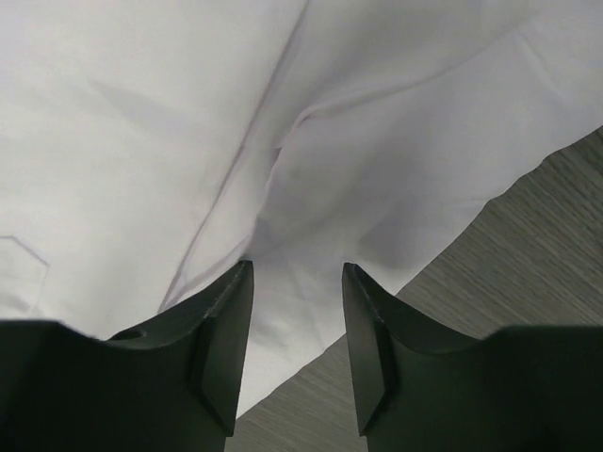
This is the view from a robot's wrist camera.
Q1. Depth of the shirt seen at <377, 141> from the viewer in centimeters? Leave out the unit.
A1. 13.5

Q2. What's the depth of pixel <234, 411> in this frame in centimeters? Leave out the unit.
A2. 11.5

Q3. Please tell me the depth of pixel <427, 308> as seen from the camera. Report lengths in centimeters. Leave out the unit.
A3. 17.5

Q4. Distance from pixel <376, 90> to pixel <398, 291> in centimeters? Leave out the unit.
A4. 8.6

Q5. Estimate how far from the lens pixel <389, 154> is. Report lengths in centimeters. Leave out the unit.
A5. 13.7

Q6. the depth at pixel <466, 99> in centimeters? Leave out the unit.
A6. 12.7

